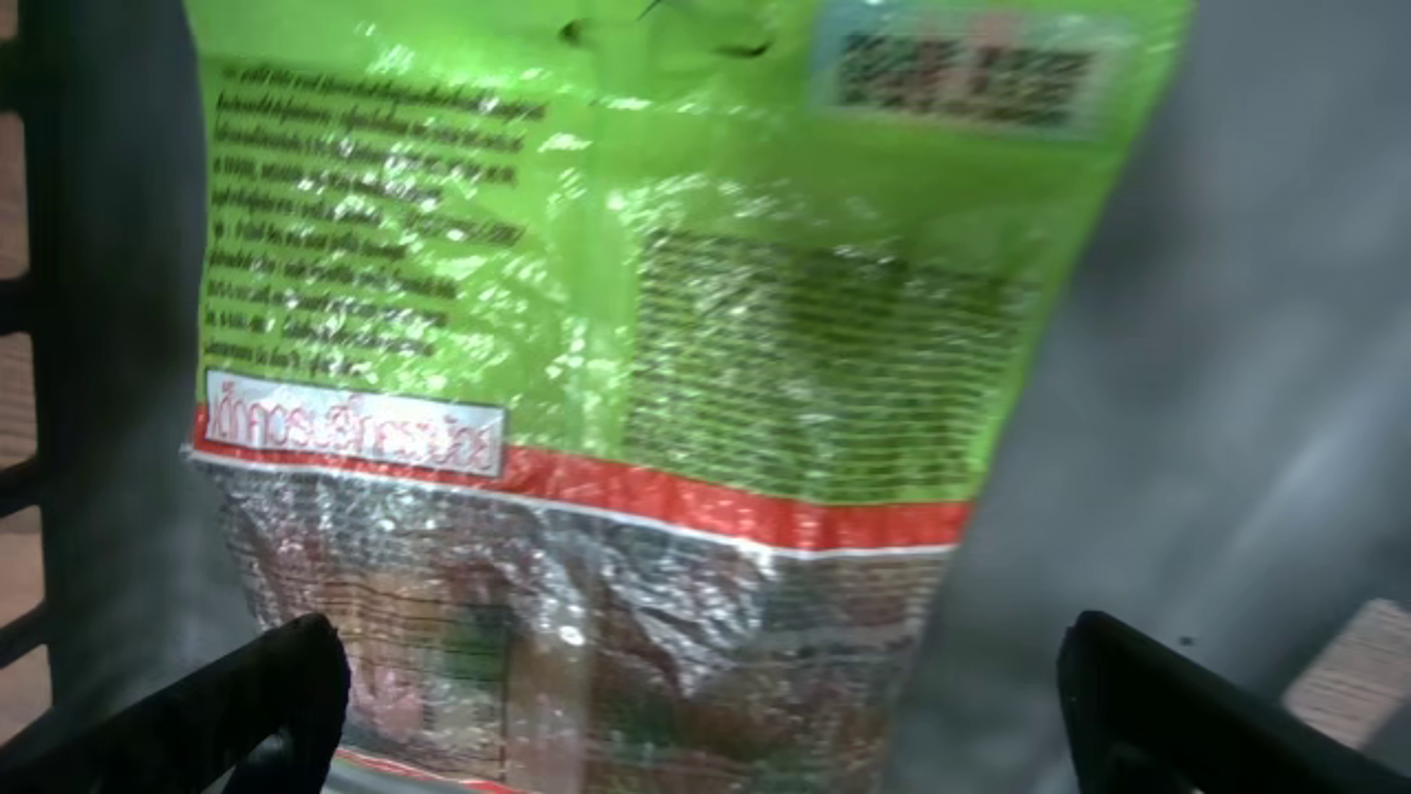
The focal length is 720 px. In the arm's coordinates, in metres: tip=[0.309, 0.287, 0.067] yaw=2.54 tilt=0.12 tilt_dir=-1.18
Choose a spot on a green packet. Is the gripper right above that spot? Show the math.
Green packet: at (644, 245)
Spot straight below the gripper: (716, 552)
Gap right in the image ≈ -0.013 m
Gap up in the image ≈ 0.048 m
Image right, in the arm's axes = (cos(yaw), sin(yaw)) = (cos(2.54), sin(2.54)) = (-0.824, 0.566)
Image up, in the arm's axes = (-sin(yaw), cos(yaw)) = (-0.566, -0.824)
Move = gap right × image right + gap up × image up = -0.013 × (-0.824, 0.566) + 0.048 × (-0.566, -0.824) = (-0.016, -0.047) m
Target = tip + move = (0.309, 0.287) + (-0.016, -0.047) = (0.293, 0.240) m
Distance to move = √((-0.016)² + (-0.047)²) = 0.050 m
Lined up (within 0.02 m)? 0.050 ≥ 0.02, so no
